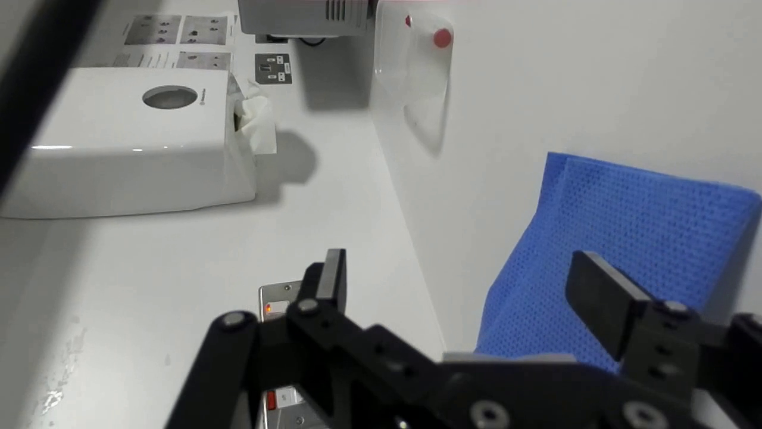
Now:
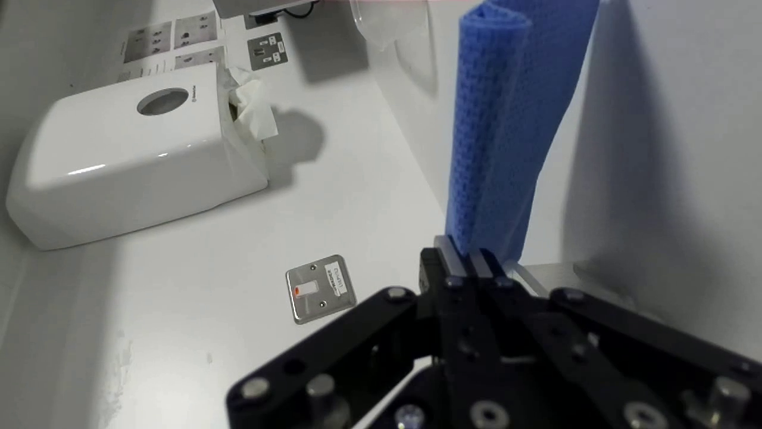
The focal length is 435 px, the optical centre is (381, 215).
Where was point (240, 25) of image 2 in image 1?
[250, 38]
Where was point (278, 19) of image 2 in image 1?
[289, 41]
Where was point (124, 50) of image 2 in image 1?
[127, 32]
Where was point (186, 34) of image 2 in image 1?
[194, 32]
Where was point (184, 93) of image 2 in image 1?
[192, 93]
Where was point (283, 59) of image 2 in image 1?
[287, 81]
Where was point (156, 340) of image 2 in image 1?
[112, 332]
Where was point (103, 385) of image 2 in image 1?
[46, 370]
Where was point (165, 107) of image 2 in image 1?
[169, 102]
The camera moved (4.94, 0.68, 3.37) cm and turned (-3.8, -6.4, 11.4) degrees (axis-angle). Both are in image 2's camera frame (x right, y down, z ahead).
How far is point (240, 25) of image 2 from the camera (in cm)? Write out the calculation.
Match in image 1: (250, 38)
Lens distortion: small
Corrected for the turn = (250, 38) rotated by (3.8, 6.4, -11.4) degrees = (264, 35)
Shift in x = 264 - 240 = 24 px
Pixels from centre = 264 - 381 = -117 px
Depth = (focal length × move right - pixels from centre × move ahead) / shift = (435 × 4.94 - (-117) × 3.37) / 24 = (2148.9 - (-394.29)) / 24 = 2543.19 / 24 = 106.0 cm
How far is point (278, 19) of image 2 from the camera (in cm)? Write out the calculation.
Match in image 1: (289, 41)
Lens distortion: small
Corrected for the turn = (289, 41) rotated by (3.8, 6.4, -11.4) degrees = (301, 28)
Shift in x = 301 - 278 = 23 px
Pixels from centre = 301 - 381 = -80 px
Depth = (focal length × move right - pixels from centre × move ahead) / shift = (435 × 4.94 - (-80) × 3.37) / 23 = (2148.9 - (-269.6)) / 23 = 2418.5 / 23 = 105.2 cm
